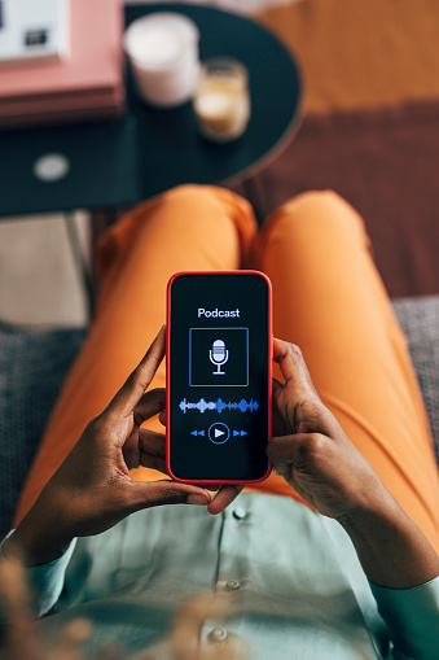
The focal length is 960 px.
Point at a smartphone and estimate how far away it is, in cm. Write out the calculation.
Pixel: (218, 377)
Endpoints: (218, 481), (220, 271)
Apparent span = √((220 − 218)² + (481 − 271)²) = 210 px
Physical span ≈ 13.9 cm
Distance = focal length × physical span ÷ apparent span = 960 × 13.9 ÷ 210 = 63.5 cm
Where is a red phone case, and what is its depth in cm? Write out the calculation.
Pixel: (168, 381)
Endpoints: (200, 483), (220, 272)
Apparent span = √((220 − 200)² + (483 − 272)²) = 212 px
Physical span ≈ 14.1 cm
Distance = focal length × physical span ÷ apparent span = 960 × 14.1 ÷ 212 = 63.8 cm
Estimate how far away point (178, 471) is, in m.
0.649
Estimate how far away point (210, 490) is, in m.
0.662
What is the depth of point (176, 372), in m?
0.639
